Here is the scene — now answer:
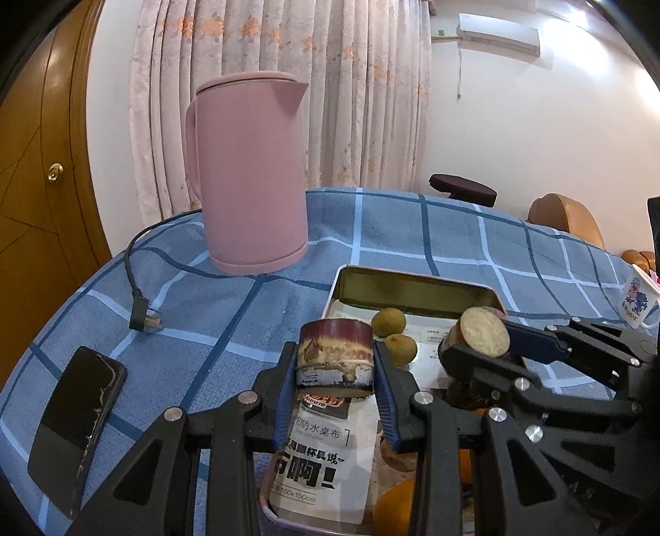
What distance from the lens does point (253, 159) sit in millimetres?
222

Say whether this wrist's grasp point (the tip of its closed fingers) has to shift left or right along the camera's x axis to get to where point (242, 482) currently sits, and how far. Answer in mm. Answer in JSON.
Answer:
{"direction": "left", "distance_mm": 21}

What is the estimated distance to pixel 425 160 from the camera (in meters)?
2.248

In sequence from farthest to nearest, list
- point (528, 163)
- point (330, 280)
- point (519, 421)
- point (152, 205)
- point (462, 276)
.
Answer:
point (528, 163), point (152, 205), point (462, 276), point (330, 280), point (519, 421)

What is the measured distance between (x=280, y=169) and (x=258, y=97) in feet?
0.273

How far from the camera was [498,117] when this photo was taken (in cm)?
163.6

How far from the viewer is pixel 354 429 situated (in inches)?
5.62

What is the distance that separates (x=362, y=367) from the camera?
95 mm

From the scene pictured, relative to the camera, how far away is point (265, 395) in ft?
0.260

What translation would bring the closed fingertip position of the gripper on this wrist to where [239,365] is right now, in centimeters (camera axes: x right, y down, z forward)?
(-7.2, 2.8, 4.9)

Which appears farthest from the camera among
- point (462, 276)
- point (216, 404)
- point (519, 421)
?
point (462, 276)

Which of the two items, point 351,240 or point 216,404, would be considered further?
point 351,240

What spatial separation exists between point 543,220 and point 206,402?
1.997 metres

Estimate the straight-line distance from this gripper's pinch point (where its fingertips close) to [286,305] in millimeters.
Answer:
121

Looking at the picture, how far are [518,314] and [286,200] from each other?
303 mm

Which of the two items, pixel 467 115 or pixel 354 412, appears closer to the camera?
pixel 354 412

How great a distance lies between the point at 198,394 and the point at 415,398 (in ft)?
0.498

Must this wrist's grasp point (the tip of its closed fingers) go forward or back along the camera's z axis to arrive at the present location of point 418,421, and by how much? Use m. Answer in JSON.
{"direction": "back", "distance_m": 0.061}

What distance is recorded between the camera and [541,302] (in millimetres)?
261

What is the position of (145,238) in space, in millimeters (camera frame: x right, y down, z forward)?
(-289, -72, 311)

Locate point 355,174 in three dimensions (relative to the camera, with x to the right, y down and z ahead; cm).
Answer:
(14.3, -67.8, 146.0)

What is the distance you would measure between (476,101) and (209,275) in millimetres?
2712

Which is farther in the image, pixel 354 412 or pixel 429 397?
pixel 354 412

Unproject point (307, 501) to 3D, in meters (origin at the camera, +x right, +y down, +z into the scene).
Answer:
(-0.014, 0.120, 0.101)

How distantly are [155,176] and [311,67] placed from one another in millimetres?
843

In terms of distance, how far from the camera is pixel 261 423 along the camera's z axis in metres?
0.069

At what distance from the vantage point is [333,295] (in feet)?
0.651
